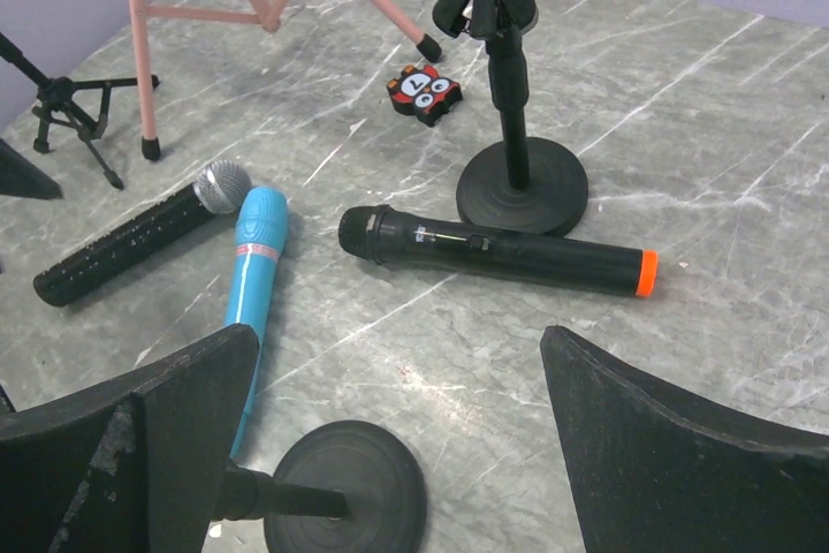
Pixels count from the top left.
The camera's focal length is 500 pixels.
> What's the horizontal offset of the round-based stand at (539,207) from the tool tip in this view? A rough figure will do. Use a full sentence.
The off-center distance of the round-based stand at (539,207) from the gripper centerline is 105 mm right.
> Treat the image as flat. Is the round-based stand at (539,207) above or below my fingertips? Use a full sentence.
The round-based stand at (539,207) appears above the fingertips in the image.
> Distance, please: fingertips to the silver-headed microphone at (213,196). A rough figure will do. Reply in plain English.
Straight-line range from the fingertips to the silver-headed microphone at (213,196): 381 mm.
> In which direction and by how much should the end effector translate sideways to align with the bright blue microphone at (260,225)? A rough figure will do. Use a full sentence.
Compared with the fingertips, the bright blue microphone at (260,225) sits off to the side by 129 mm left.
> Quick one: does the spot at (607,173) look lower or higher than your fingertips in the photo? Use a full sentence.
The spot at (607,173) is higher in the photo.
